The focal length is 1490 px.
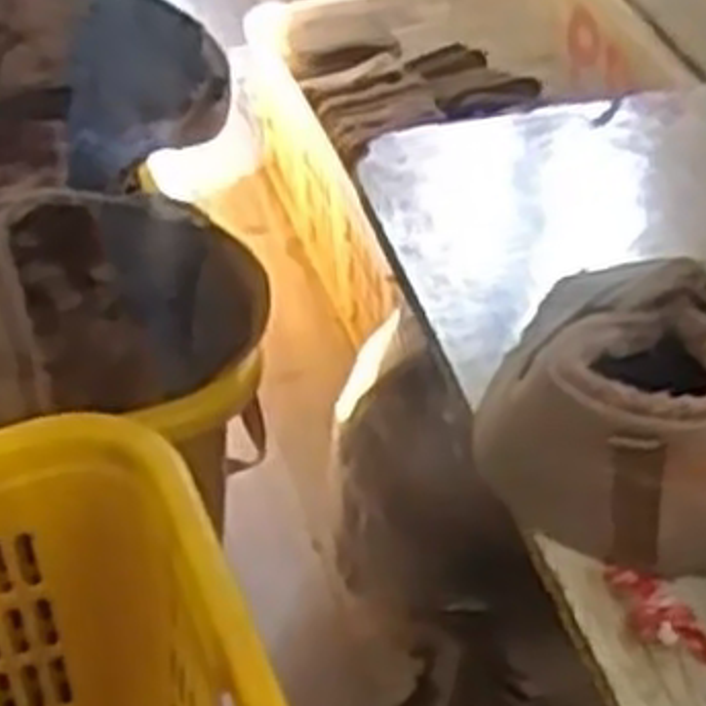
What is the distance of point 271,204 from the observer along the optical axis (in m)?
2.03

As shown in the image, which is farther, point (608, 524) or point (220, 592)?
point (220, 592)

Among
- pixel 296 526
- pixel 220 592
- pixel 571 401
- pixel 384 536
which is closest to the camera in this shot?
pixel 571 401

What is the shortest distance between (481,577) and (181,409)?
326 millimetres

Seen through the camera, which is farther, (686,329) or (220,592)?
(220,592)

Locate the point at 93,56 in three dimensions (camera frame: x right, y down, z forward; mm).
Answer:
(-180, -205, 1039)

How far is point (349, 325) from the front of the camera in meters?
1.70

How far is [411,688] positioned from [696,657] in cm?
67.9

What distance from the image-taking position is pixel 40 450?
0.92m

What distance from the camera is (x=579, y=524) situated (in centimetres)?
65.0

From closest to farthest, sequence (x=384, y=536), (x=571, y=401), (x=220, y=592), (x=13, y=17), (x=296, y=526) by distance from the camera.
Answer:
1. (x=571, y=401)
2. (x=220, y=592)
3. (x=13, y=17)
4. (x=384, y=536)
5. (x=296, y=526)

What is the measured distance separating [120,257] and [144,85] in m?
0.12

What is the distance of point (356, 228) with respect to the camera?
1673 mm

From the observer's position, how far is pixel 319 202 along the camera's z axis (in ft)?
5.81

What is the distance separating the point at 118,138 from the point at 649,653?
0.53m

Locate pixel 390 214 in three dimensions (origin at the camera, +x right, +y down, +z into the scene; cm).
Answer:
(2.2, -8.2, 88.2)

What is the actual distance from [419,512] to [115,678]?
278 mm

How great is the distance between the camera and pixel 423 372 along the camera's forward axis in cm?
122.9

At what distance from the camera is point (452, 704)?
1277 millimetres

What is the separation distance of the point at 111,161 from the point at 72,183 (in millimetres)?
30

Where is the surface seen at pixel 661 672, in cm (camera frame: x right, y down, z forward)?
(13.0, 13.5, 62.4)

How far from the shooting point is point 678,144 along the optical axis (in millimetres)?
977
